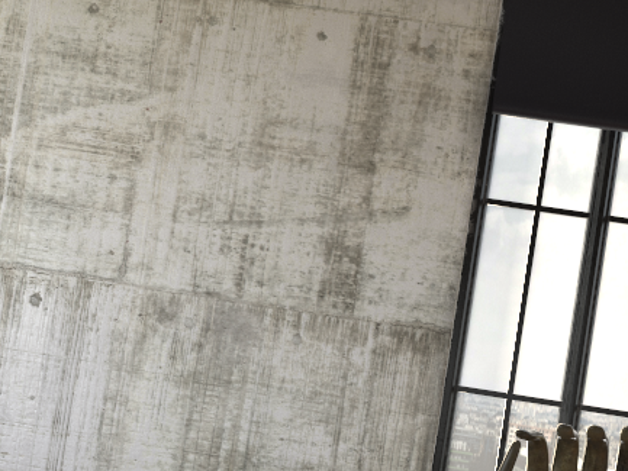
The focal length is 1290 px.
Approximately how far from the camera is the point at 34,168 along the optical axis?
23.3 ft

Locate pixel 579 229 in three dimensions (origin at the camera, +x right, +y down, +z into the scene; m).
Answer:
(1.44, -0.02, 7.11)

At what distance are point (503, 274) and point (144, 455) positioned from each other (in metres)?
2.19

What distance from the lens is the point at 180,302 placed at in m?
6.98

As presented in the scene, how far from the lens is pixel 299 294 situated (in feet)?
22.9

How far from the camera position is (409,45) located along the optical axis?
716 cm

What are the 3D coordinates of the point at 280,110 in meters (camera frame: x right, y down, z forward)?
(-0.19, -0.68, 7.12)

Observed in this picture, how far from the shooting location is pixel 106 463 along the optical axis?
270 inches

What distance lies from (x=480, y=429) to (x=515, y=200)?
1.26m

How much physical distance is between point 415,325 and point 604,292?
1.04 metres

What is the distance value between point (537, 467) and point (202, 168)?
7.86 feet

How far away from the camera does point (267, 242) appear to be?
7018 mm

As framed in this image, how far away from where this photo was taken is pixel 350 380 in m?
6.91

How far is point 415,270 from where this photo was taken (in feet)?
22.9

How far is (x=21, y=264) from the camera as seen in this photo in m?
7.02

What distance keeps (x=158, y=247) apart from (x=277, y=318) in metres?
0.76

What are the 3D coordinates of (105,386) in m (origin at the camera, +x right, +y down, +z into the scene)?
(-1.14, 0.82, 6.92)

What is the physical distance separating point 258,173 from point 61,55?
4.22 ft
